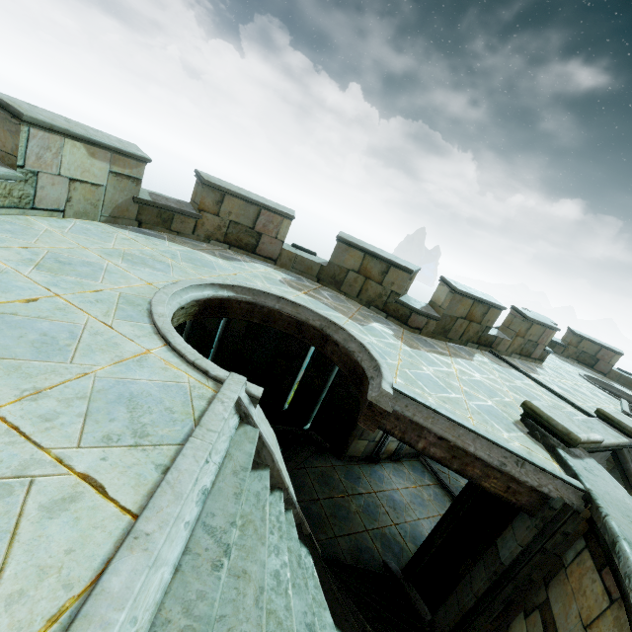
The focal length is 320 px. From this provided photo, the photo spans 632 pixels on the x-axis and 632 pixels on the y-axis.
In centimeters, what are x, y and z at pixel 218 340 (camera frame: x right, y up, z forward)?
(-294, -73, 955)

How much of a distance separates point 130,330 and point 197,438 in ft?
5.46

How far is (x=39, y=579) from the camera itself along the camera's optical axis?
1358mm

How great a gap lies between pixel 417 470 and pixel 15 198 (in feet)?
39.1

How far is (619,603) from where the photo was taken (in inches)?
117

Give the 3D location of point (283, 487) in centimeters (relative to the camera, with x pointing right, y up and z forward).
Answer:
(-32, -172, 316)

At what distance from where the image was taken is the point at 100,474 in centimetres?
185

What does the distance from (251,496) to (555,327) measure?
11940 millimetres

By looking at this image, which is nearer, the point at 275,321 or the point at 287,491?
the point at 287,491

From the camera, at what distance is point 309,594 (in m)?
2.66

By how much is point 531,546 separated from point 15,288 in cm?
666

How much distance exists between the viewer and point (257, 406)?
123 inches

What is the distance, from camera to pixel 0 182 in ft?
14.3

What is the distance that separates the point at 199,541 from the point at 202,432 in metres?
0.67

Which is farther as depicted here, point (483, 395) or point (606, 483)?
point (483, 395)

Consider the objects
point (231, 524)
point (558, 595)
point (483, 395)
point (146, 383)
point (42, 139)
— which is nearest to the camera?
point (231, 524)

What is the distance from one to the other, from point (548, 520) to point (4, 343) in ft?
19.7

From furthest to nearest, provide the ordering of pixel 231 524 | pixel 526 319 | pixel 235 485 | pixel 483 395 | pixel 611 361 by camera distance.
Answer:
pixel 611 361 → pixel 526 319 → pixel 483 395 → pixel 235 485 → pixel 231 524

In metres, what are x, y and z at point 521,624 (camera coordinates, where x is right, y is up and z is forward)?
(2.58, -3.87, 3.96)

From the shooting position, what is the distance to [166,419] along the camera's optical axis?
2.41 m

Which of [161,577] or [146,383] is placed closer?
[161,577]

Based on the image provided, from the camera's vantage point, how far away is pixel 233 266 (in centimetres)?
704

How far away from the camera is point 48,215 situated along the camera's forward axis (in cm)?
522
